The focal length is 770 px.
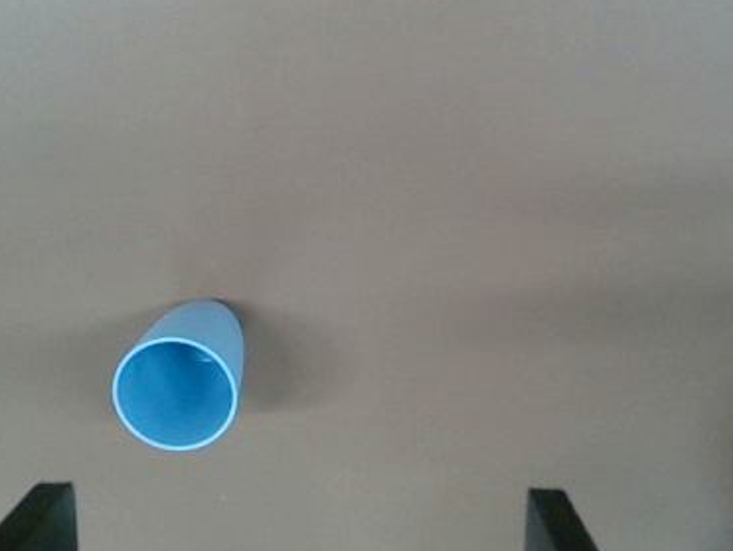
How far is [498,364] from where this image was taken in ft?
1.96

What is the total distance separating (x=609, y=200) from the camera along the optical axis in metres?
0.56

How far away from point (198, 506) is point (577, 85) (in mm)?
441

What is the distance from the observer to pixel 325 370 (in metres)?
0.60

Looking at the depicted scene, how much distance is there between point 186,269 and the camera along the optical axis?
569mm

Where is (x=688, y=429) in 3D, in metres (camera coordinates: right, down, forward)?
(0.256, 0.122, 0.618)

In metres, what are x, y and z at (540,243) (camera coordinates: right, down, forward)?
(0.129, -0.024, 0.568)

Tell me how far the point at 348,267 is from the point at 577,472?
9.98 inches

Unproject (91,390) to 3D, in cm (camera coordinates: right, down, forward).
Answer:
(-21.4, 8.9, 59.8)

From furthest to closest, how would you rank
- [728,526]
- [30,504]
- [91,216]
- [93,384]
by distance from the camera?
[728,526]
[93,384]
[91,216]
[30,504]

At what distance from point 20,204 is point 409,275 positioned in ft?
0.95

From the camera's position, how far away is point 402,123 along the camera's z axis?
0.54m

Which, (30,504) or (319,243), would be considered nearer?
(30,504)

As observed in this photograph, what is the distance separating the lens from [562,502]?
14.0cm

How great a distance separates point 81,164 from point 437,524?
39.8 centimetres

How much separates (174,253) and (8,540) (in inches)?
17.70

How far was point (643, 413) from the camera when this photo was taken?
0.61 m

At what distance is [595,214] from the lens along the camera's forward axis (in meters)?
0.56

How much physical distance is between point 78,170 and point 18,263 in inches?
3.40

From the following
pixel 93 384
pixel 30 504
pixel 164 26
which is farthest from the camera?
pixel 93 384

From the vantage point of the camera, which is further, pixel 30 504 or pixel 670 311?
pixel 670 311

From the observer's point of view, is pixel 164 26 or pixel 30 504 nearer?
pixel 30 504

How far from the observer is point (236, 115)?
0.54m
